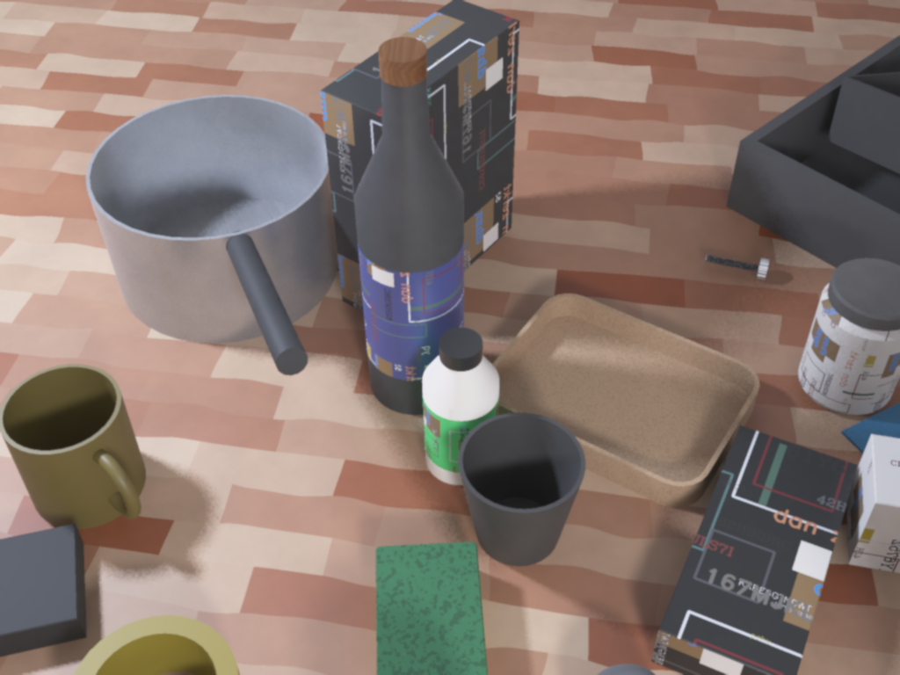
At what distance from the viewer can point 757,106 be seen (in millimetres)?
1173

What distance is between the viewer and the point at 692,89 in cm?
119.8

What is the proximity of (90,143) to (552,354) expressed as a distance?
545 mm

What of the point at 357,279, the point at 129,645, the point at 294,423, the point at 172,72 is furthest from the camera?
the point at 172,72

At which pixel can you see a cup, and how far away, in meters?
(520, 479), 0.802 meters

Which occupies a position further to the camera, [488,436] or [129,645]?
[488,436]

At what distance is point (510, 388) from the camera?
89.0 cm

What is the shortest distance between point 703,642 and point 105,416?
0.46 m

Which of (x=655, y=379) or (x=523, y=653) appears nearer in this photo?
(x=523, y=653)

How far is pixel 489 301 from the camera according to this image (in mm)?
967

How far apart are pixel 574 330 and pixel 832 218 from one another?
0.25 metres

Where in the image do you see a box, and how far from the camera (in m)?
(757, 562), 0.730 m

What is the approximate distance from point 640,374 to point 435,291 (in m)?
0.21

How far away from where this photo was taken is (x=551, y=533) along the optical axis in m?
0.75

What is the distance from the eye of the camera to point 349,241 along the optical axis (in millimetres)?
907

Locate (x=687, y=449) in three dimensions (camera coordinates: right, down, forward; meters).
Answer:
(0.180, 0.085, 0.844)

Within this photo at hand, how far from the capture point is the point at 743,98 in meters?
1.18

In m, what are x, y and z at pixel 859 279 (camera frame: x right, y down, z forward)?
(0.302, -0.043, 0.822)

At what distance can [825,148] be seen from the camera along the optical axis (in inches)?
43.90
